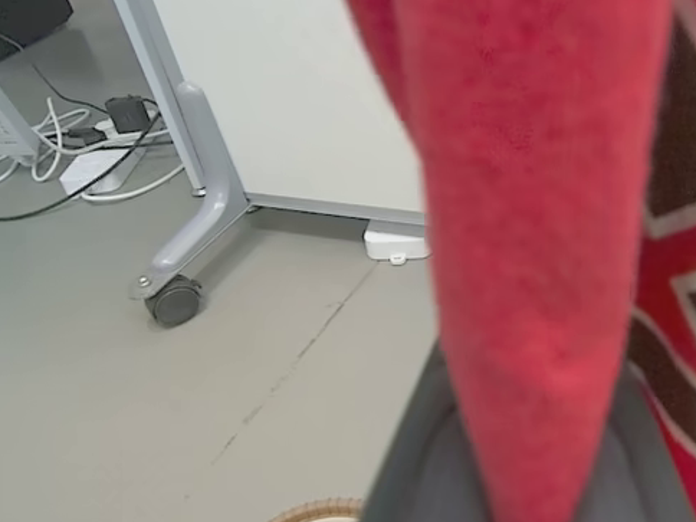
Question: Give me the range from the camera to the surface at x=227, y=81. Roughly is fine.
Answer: 36 inches

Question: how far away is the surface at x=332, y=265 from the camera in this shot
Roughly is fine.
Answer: 38 inches

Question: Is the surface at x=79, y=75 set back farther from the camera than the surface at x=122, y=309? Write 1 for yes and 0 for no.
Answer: 1

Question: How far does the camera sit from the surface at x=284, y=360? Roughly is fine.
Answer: 34 inches

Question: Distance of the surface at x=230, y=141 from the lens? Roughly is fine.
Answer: 38 inches

